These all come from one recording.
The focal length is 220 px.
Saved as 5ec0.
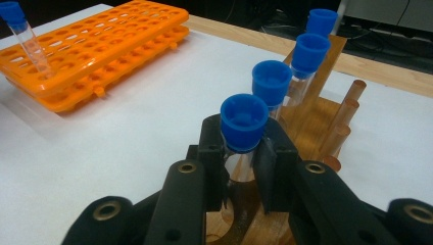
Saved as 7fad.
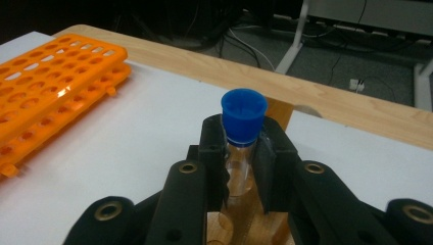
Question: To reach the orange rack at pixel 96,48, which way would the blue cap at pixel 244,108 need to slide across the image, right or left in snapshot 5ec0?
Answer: left

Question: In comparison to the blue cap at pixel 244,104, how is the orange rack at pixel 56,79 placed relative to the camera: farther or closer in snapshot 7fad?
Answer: farther

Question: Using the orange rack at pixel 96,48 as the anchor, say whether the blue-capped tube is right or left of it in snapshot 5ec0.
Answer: left

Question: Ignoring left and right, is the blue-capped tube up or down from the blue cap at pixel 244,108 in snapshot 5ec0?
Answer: up

